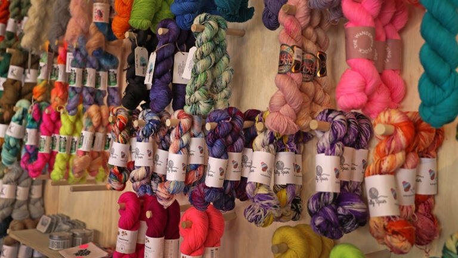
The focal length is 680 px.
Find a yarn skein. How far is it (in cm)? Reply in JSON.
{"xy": [388, 165], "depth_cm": 111.0}
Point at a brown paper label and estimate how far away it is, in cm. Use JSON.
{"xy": [359, 42], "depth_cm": 115.1}
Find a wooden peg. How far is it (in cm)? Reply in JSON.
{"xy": [228, 31], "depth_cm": 147.6}
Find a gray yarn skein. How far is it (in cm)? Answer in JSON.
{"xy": [22, 203], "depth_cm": 213.8}
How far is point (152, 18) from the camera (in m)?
1.534
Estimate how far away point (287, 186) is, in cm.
125.6
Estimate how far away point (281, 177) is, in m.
1.255
